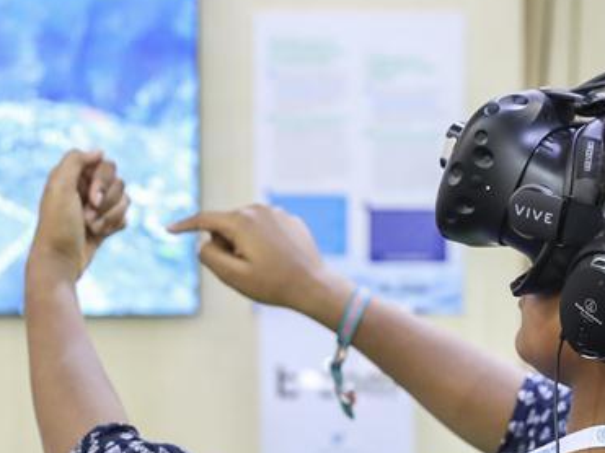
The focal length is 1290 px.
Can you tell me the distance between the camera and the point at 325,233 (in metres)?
2.64

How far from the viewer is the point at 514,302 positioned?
8.78 ft

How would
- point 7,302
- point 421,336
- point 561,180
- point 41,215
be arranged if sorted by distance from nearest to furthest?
point 561,180 < point 41,215 < point 421,336 < point 7,302

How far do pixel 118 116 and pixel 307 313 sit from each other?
1.19 metres

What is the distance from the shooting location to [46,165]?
2.60 m

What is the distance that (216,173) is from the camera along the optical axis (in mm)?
2643

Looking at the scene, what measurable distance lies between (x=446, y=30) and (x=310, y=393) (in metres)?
0.79

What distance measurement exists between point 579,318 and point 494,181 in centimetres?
17

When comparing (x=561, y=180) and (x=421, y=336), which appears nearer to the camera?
(x=561, y=180)

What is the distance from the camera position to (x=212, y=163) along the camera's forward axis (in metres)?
2.64

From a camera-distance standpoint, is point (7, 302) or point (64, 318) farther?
point (7, 302)

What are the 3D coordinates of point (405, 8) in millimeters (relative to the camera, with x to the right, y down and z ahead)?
(208, -441, 2677)

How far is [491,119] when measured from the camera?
3.60ft

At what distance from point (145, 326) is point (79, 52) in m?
0.57

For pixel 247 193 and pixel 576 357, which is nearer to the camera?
pixel 576 357

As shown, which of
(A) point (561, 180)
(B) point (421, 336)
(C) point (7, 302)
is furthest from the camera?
(C) point (7, 302)

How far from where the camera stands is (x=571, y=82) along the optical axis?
9.54 ft

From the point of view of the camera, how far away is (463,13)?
8.82ft

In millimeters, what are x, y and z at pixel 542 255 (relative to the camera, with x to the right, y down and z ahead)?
(192, 23, 1045)

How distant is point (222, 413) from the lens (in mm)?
2618

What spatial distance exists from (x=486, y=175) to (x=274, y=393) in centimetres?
159

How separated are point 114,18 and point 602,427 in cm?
179

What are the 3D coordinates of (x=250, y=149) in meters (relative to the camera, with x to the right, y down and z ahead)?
(-0.11, -0.16, 2.65)
